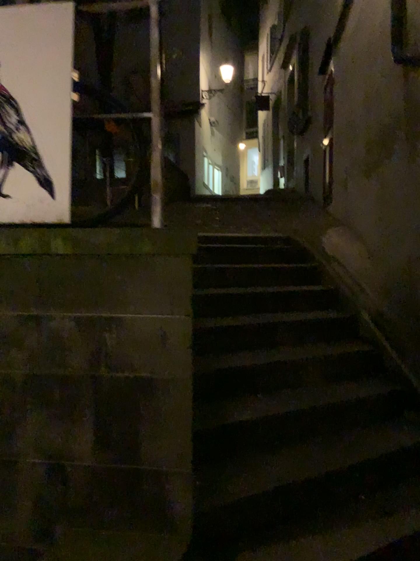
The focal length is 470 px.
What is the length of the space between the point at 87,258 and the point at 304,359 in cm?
183

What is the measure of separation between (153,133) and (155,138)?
2cm

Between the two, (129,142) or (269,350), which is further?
(269,350)

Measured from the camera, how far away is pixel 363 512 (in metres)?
2.15

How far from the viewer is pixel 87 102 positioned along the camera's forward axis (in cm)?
199

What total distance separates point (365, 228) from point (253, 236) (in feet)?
3.77

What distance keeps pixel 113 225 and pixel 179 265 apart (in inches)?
11.7

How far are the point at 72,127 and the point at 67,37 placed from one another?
0.37m

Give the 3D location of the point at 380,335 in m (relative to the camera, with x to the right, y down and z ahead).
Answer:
(1.27, 0.45, 3.44)

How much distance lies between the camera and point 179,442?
5.84ft

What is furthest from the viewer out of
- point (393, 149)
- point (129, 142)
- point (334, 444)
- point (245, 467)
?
point (393, 149)

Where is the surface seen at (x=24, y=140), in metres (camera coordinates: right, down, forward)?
(-0.75, -0.54, 1.89)

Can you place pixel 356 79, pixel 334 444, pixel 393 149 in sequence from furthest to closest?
pixel 356 79
pixel 393 149
pixel 334 444

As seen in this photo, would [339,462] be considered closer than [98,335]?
No

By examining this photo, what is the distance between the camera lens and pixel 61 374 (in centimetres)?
184

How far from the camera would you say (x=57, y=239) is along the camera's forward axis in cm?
182

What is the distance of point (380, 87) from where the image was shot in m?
3.65

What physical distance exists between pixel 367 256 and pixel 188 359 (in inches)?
106

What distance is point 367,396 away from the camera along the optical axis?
287cm

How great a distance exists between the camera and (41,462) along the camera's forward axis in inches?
73.6

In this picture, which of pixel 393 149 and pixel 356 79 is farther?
pixel 356 79

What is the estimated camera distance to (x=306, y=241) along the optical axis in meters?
4.84

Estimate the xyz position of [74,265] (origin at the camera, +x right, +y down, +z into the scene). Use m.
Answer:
(-0.53, -0.04, 1.81)
